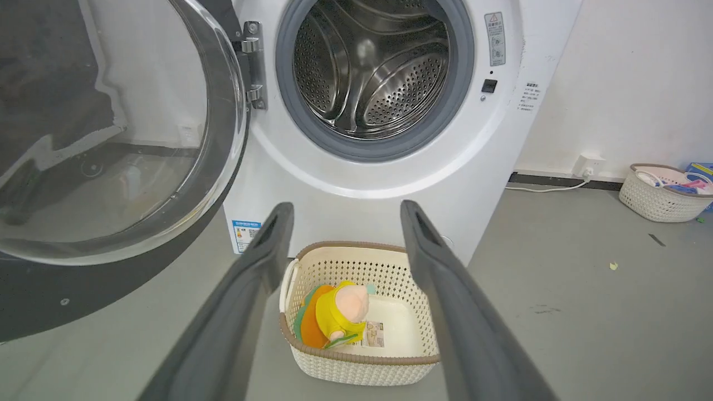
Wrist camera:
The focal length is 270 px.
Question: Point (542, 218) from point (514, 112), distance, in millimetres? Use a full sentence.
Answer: Going straight from point (542, 218) to point (514, 112) covers 686 millimetres.

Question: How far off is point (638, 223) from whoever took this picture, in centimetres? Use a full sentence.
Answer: The distance between the lens and point (638, 223) is 97.6 centimetres.

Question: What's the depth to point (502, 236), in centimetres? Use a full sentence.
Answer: From the lens, point (502, 236) is about 87.8 centimetres away.

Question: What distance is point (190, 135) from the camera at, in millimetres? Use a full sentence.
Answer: The distance from the camera to point (190, 135) is 369 millimetres.

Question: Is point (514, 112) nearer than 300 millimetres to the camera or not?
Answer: no

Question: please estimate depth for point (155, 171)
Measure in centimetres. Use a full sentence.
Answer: Point (155, 171) has a depth from the camera of 34.3 centimetres.

